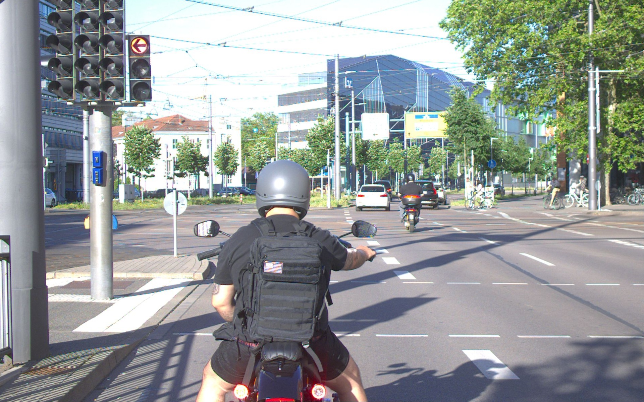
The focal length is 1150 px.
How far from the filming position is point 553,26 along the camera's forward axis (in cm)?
6155

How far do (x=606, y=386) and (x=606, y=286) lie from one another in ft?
28.0

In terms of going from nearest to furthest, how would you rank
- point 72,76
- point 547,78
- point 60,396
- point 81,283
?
point 60,396 < point 72,76 < point 81,283 < point 547,78

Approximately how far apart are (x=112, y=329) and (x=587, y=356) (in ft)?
15.2

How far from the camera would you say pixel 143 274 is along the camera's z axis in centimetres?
1710

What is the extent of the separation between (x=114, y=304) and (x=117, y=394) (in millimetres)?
5558

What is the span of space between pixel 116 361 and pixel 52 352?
0.50m

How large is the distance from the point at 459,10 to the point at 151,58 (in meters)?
53.1

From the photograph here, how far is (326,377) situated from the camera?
17.5 ft

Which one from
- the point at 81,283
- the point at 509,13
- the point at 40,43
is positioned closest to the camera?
the point at 40,43

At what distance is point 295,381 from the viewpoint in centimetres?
483

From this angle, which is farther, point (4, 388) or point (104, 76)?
point (104, 76)

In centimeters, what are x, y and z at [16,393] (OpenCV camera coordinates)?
(-199, 128, 755)

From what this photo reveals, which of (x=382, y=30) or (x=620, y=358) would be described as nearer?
(x=620, y=358)

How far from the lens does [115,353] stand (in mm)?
9310

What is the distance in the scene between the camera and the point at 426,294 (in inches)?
608

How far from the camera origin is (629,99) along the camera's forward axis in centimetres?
6583

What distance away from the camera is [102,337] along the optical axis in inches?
430

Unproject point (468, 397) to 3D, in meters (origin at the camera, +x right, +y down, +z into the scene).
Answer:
(1.07, 1.43, 8.22)

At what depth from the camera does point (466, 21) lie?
65099 millimetres

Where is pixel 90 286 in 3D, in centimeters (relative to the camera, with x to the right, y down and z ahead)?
(-318, 123, 1588)

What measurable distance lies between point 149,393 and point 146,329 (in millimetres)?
3339

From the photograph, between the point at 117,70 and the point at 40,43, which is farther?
the point at 117,70
